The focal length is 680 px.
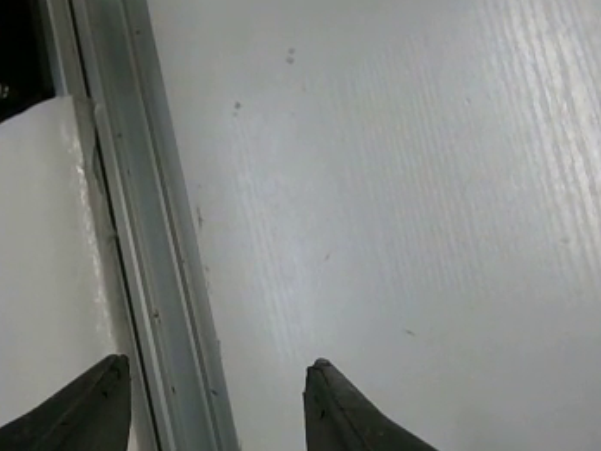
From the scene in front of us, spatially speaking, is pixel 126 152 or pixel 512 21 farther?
pixel 126 152

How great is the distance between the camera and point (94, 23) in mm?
463

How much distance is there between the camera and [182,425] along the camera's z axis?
39.4 centimetres

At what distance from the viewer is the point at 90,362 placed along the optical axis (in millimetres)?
412

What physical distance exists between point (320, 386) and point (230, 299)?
0.261m

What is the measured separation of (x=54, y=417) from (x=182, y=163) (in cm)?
31.5

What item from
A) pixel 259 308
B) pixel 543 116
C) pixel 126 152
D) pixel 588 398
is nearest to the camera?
pixel 588 398

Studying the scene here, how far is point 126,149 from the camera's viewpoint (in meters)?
0.436

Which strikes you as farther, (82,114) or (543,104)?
(82,114)

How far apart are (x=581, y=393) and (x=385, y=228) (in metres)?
0.118

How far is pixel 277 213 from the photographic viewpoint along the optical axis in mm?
377

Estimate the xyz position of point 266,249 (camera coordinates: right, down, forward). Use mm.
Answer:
(-19, 14, 377)

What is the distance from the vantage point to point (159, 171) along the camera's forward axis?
41.8 centimetres

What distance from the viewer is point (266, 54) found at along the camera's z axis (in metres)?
0.391

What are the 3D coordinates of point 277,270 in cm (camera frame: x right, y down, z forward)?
(-1.3, 2.5, 37.3)

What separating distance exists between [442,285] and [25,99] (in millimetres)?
304

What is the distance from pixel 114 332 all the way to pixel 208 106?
0.490 ft

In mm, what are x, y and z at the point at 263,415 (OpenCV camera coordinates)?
(-21, 105, 367)

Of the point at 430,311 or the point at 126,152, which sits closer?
the point at 430,311

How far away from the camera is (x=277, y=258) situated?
374 mm

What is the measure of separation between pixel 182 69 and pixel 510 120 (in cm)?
19.3

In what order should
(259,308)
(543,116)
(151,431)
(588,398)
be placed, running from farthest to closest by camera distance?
1. (151,431)
2. (259,308)
3. (543,116)
4. (588,398)

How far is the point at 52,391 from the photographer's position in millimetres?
423
